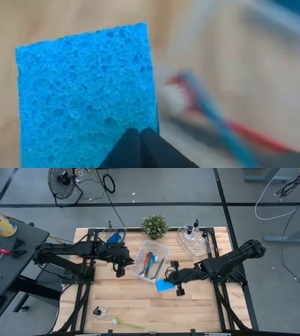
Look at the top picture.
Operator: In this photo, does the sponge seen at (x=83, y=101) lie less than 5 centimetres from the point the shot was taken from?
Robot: no
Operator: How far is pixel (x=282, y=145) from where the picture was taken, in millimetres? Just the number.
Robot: 358
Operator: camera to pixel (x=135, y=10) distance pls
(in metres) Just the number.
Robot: 0.436
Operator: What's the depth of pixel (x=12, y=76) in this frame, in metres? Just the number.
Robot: 0.316
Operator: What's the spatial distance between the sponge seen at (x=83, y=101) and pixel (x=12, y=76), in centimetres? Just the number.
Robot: 25.3
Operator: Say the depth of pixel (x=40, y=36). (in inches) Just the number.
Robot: 14.1
